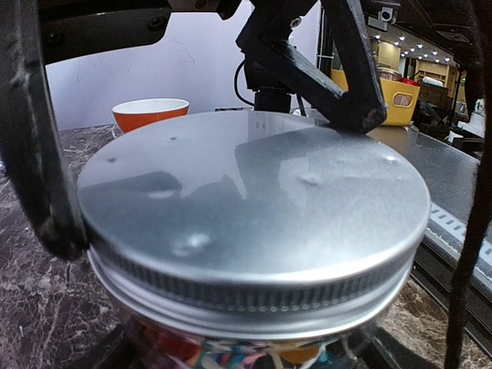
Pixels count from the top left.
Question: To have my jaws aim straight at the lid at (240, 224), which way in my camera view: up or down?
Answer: Up.

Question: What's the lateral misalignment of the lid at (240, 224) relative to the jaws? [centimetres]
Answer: 0.2 cm left.

